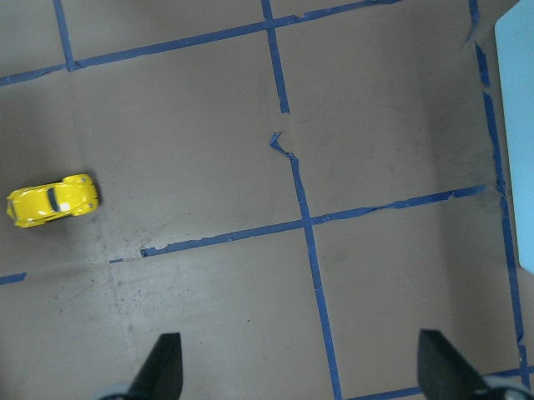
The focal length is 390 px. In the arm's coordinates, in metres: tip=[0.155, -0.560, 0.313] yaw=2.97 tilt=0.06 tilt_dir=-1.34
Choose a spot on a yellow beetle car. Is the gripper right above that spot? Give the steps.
Yellow beetle car: pixel (73, 196)
Spot straight below the gripper: (286, 238)
Gap right in the image: about -0.246 m
Gap up in the image: about 0.057 m
Image right, in the arm's axes = (cos(yaw), sin(yaw)) = (cos(2.97), sin(2.97)) = (-0.985, 0.171)
Image up, in the arm's axes = (-sin(yaw), cos(yaw)) = (-0.171, -0.985)
Move = gap right * image right + gap up * image up = -0.246 * (-0.985, 0.171) + 0.057 * (-0.171, -0.985) = (0.233, -0.098) m
Target = tip + move = (0.155, -0.560) + (0.233, -0.098) = (0.388, -0.658) m
Distance to move = sqrt(0.233^2 + (-0.098)^2) = 0.253 m
Lined up (within 0.02 m)? 0.253 >= 0.02, so no
